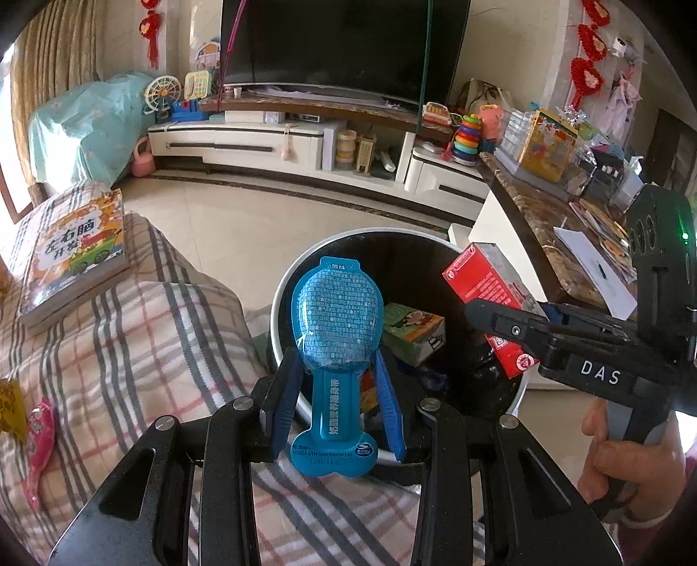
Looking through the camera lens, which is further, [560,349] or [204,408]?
[204,408]

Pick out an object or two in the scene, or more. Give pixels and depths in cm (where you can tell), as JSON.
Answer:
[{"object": "blue spoon-shaped toy package", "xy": [336, 309], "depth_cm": 12.1}, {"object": "book", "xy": [74, 257]}, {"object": "plaid sofa", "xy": [144, 331], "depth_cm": 16.6}, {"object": "round black trash bin", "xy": [301, 261], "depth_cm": 21.2}, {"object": "yellow wrapper", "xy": [9, 409]}, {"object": "green carton", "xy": [414, 331], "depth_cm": 24.6}]

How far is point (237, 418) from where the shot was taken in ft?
0.225

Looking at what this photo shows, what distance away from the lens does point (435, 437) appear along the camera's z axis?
6.2cm

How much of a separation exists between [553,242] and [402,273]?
15.95 inches

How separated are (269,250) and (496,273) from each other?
3.025ft

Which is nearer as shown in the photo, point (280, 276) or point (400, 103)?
point (280, 276)

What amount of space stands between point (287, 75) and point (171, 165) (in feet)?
2.952

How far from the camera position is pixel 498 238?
2.414 ft

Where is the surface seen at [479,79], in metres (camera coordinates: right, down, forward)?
(0.748, -1.075, 0.925)

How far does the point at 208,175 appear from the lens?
4.382 feet

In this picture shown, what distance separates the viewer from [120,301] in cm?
18.0

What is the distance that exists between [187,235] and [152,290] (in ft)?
3.151

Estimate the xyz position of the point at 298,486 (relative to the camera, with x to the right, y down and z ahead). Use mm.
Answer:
(-20, 108, 115)

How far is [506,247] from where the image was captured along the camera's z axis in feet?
2.213

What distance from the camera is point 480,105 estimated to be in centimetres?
94.6

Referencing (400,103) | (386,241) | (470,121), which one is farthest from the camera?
(400,103)

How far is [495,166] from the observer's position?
68.3 cm
